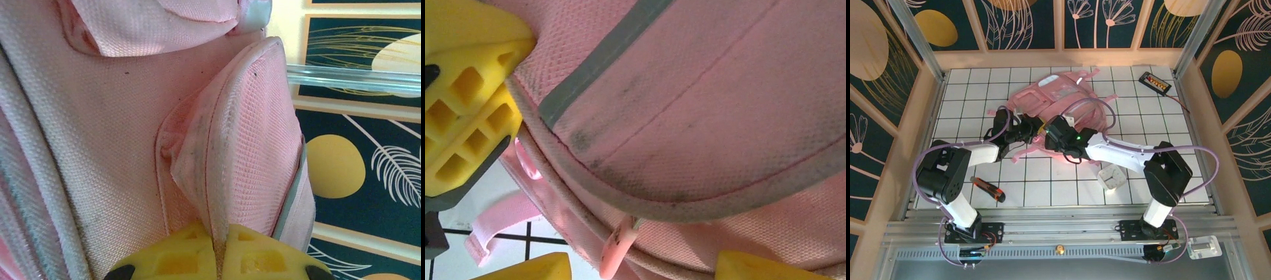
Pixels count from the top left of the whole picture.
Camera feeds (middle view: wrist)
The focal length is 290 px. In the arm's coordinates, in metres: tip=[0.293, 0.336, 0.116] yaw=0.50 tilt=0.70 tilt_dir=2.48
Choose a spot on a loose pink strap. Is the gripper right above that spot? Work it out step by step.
Loose pink strap: pixel (492, 234)
Where the gripper would land: (648, 264)
Offset right in the picture ~ -0.158 m
Offset up in the picture ~ 0.001 m
Picture right, in the arm's axes = (cos(yaw), sin(yaw)) = (cos(0.50), sin(0.50)) = (0.878, 0.479)
Picture up, in the arm's axes = (-sin(yaw), cos(yaw)) = (-0.479, 0.878)
Move = offset right * picture right + offset up * picture up = -0.158 * (0.878, 0.479) + 0.001 * (-0.479, 0.878) = (-0.139, -0.075) m
New position = tip + move = (0.293, 0.336) + (-0.139, -0.075) = (0.154, 0.261) m
Length of the move = sqrt((-0.139)**2 + (-0.075)**2) = 0.158 m
Lined up (within 0.02 m)? 0.158 >= 0.02, so no
